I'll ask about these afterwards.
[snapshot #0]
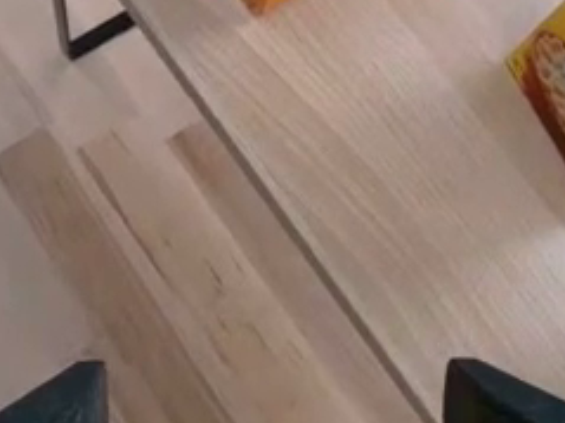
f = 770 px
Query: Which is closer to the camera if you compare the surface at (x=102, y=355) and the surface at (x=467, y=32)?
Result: surface at (x=467, y=32)
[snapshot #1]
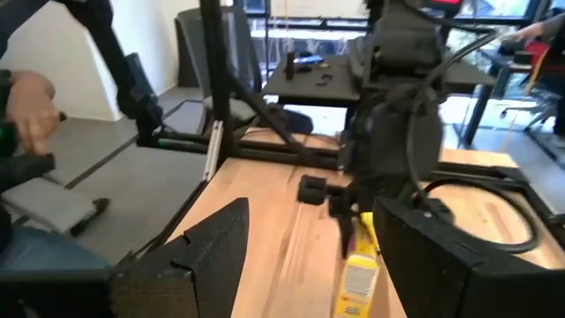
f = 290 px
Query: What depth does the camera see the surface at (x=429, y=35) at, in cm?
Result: 28.9
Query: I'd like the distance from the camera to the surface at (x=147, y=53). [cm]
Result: 307.5
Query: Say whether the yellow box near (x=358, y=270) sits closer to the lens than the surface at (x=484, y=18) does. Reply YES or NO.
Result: YES
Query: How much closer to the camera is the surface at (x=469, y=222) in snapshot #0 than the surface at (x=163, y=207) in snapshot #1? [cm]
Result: 152.7
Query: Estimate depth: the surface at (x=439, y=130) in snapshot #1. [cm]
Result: 23.1
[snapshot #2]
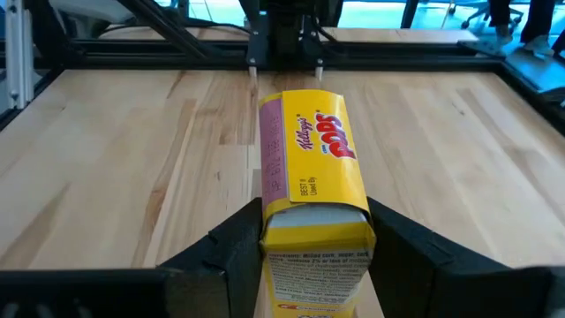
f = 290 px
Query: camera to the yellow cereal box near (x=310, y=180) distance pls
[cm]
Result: 9.1
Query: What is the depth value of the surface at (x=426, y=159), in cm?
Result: 34.2
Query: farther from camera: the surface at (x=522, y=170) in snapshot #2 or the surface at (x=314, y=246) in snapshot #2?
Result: surface at (x=522, y=170) in snapshot #2
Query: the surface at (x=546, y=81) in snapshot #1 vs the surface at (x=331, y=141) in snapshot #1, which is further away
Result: surface at (x=546, y=81) in snapshot #1
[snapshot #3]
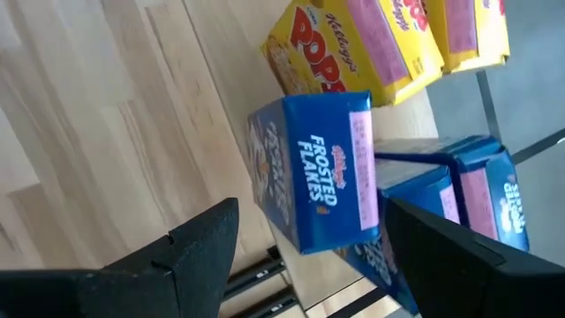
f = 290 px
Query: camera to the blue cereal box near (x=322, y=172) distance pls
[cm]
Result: 12.8
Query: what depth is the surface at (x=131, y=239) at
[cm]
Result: 35.0
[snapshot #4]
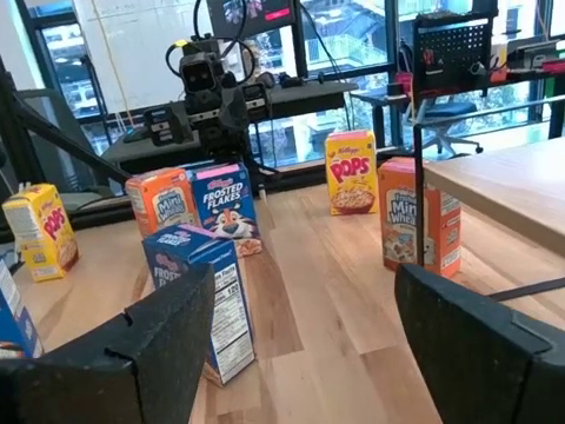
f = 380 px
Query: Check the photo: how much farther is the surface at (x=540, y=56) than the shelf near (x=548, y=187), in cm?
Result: 234.7
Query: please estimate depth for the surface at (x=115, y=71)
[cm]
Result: 304.5
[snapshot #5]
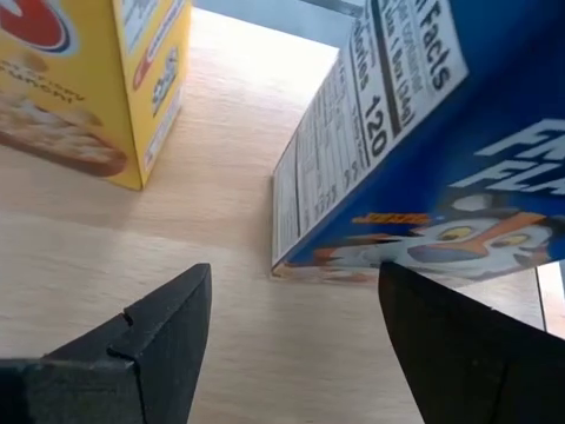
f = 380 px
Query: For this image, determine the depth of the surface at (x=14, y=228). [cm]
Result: 11.7
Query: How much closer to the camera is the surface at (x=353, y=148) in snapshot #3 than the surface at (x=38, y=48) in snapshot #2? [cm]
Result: 29.3
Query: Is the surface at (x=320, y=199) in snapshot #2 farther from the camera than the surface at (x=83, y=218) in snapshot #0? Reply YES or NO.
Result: NO
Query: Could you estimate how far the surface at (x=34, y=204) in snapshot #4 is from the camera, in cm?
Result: 51.0
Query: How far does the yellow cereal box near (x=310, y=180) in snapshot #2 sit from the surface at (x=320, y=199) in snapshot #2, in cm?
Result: 0.7
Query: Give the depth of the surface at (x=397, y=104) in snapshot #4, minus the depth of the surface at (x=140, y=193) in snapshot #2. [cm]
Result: 207.7
